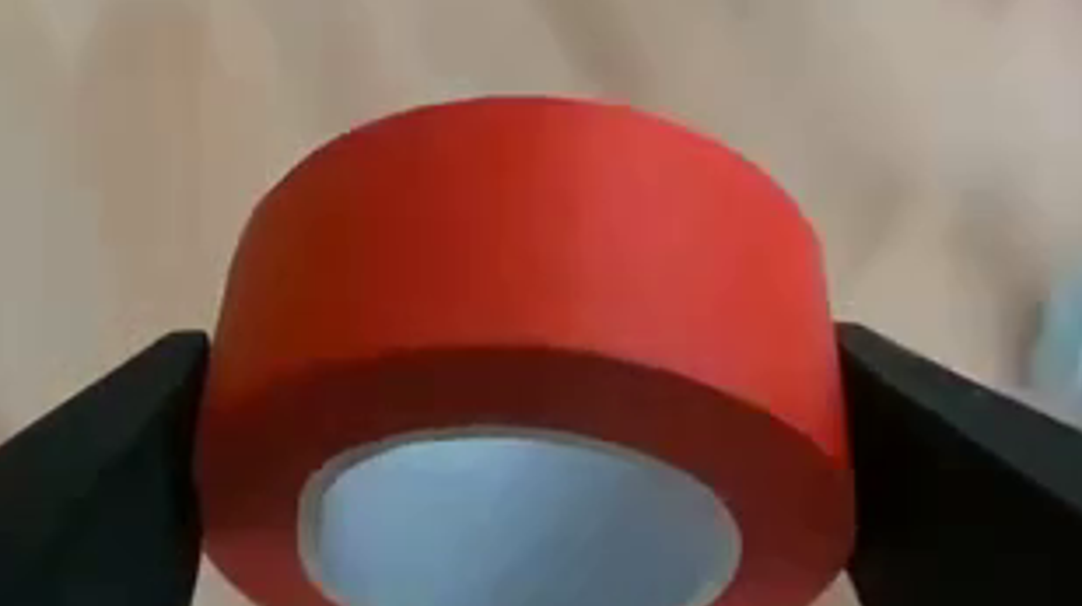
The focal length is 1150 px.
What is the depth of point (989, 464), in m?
0.077
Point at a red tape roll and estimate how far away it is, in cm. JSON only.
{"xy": [498, 236], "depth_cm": 8.2}
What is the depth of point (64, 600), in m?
0.070
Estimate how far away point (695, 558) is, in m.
0.099
